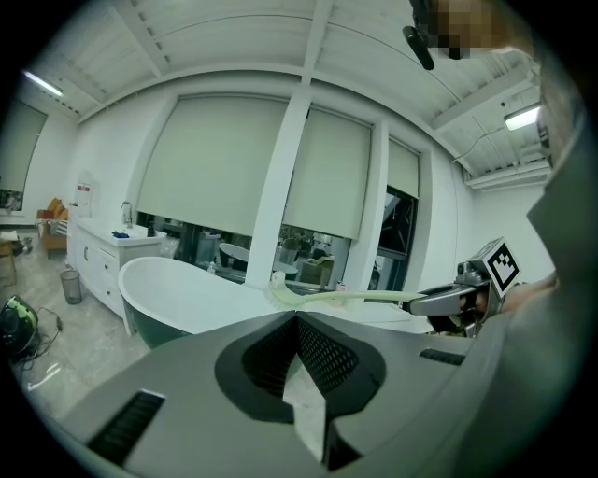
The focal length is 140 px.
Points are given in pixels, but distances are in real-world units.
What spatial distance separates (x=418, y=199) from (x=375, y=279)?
1193mm

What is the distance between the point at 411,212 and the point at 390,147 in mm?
865

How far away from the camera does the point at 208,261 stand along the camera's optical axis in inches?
57.02

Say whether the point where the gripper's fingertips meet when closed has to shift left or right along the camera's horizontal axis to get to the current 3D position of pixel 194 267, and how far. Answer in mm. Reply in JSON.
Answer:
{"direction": "left", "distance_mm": 851}

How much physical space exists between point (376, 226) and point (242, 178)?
1.294 m

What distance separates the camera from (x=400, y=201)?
61.34 inches

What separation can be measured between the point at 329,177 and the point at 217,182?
3.519 ft

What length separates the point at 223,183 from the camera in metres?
1.171

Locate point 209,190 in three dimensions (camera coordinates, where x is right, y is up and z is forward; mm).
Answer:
(-837, 456, 1157)

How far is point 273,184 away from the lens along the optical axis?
3.616ft

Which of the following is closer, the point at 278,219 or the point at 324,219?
the point at 278,219

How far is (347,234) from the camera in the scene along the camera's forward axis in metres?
1.335

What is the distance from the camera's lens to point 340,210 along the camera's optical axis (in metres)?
1.320

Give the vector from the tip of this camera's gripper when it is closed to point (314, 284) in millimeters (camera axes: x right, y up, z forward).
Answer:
(173, -477, 1500)

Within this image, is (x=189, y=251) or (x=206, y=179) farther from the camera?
(x=189, y=251)

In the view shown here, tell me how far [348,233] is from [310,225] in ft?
1.287

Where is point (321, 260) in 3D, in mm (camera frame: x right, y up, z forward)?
(264, -251, 1609)

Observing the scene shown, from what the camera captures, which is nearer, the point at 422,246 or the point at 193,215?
the point at 193,215

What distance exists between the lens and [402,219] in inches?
62.65

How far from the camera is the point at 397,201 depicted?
1549 mm

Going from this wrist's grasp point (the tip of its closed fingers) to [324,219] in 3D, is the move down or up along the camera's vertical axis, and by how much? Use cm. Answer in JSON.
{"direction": "up", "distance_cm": 23.7}

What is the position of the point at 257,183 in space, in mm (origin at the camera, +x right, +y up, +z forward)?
(-380, 512, 1210)

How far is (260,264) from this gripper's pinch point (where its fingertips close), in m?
1.061

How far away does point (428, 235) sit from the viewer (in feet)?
4.249

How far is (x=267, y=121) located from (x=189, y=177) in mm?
976
